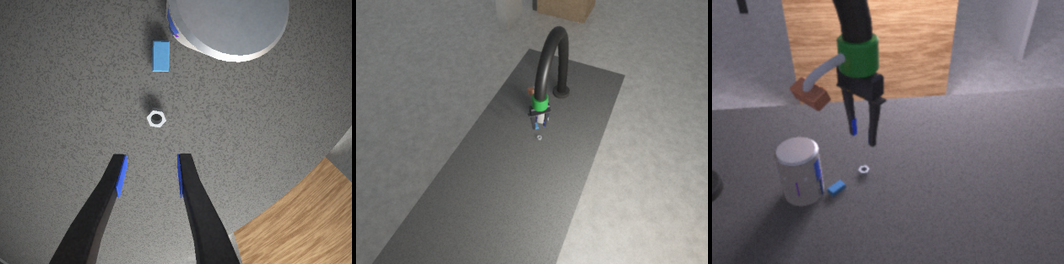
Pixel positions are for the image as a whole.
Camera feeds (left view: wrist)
Estimate how far from the lens the surface at (x=279, y=182) is. Give it in inches. A rough figure will do. Return JSON.
Answer:
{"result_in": 12}
For the block at pixel (x=161, y=56) and the surface at (x=110, y=101), which is farther from the camera? Return JSON.
Answer:
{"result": "surface at (x=110, y=101)"}
Let me check the distance from the surface at (x=317, y=99) to the surface at (x=75, y=67). Give it in inches. A rough figure will do. Return JSON.
Answer:
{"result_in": 13}
Is the distance from the camera to the can at pixel (x=226, y=1) smaller than the distance from the camera to the surface at (x=319, y=75)? Return JSON.
Answer:
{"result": true}
How far does the camera sit from the nut at pixel (x=153, y=122), in inches? A rough figure will do. Return JSON.
Answer:
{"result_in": 9}
Could you estimate how far the surface at (x=211, y=191) is from the camera, in inches? A rough figure will do. Return JSON.
Answer:
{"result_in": 11}
